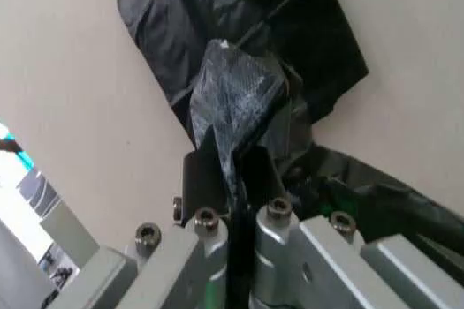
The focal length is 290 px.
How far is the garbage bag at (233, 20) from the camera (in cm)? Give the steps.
Actual size: about 31.4 cm
Opposite edges: (130, 33), (340, 8)
Size in the image = sqrt((340 - 130)^2 + (33 - 8)^2) = 211 px
Depth = focal length * actual size / size in the image = 290 * 31.4 / 211 = 43.2 cm
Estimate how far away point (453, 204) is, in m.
0.468
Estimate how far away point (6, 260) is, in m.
1.162
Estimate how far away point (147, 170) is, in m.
0.636
